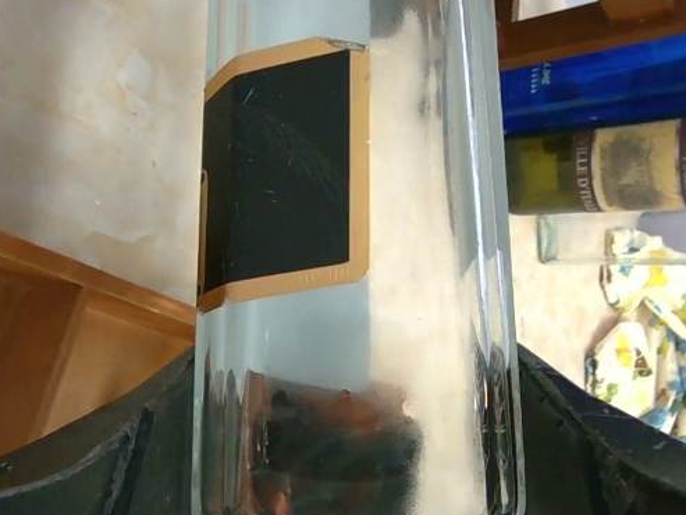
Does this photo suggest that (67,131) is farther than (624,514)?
Yes

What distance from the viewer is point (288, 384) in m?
0.103

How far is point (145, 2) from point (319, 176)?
18.5cm

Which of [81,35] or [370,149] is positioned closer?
[370,149]

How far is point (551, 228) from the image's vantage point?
59.9cm

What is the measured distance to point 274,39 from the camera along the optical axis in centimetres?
12.0

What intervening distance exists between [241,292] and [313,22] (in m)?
0.055

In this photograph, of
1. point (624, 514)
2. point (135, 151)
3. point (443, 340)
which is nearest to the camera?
point (624, 514)

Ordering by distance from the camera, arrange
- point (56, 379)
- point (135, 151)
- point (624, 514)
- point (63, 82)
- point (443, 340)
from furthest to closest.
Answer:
point (135, 151) > point (63, 82) > point (56, 379) > point (443, 340) > point (624, 514)

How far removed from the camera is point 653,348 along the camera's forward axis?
2.660 ft

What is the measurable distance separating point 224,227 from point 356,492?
0.054 m

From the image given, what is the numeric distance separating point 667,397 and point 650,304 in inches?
4.99

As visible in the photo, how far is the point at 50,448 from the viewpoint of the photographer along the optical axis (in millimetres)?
85

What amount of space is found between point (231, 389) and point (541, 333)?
0.543m

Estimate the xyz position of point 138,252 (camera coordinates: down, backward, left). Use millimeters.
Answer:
(-2, -250, 84)

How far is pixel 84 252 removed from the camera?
23.2cm

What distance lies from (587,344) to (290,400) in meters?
0.695

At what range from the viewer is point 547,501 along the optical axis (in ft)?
0.363

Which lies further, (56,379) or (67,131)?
(67,131)

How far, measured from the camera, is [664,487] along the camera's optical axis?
0.067 meters

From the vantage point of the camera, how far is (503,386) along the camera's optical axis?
0.361 ft

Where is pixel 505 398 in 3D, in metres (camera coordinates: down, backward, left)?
(0.026, -0.110, -0.030)

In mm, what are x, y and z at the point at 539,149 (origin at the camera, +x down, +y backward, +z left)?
(-86, -479, -157)
